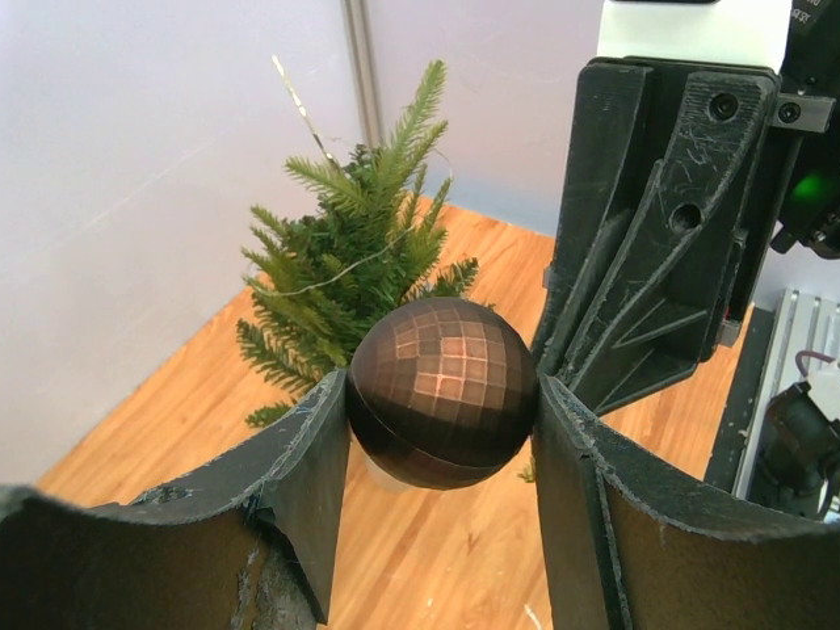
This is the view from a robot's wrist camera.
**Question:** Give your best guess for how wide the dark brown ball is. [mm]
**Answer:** 43

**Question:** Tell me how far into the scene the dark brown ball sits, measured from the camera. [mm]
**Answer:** 122

